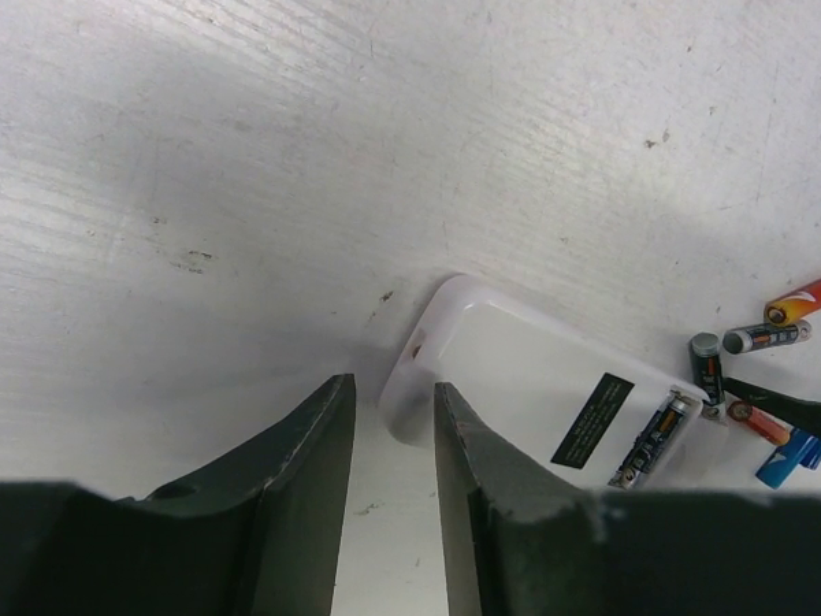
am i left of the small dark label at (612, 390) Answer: Yes
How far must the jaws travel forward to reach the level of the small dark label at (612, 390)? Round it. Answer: Roughly 0.02 meters.
